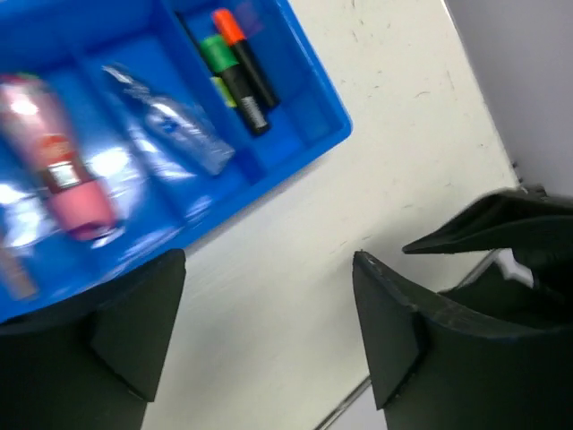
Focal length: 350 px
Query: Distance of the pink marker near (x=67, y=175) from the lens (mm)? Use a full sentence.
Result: The pink marker near (x=67, y=175) is at a depth of 262 mm.
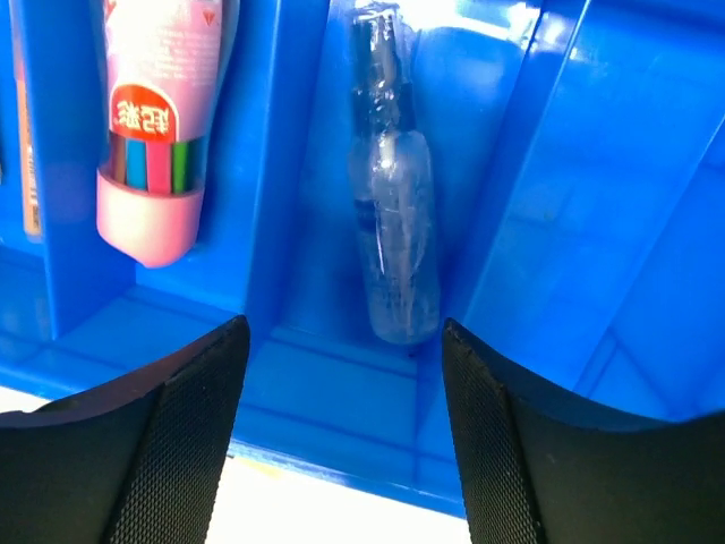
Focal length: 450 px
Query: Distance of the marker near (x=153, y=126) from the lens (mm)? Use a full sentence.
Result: The marker near (x=153, y=126) is at a depth of 161 mm.
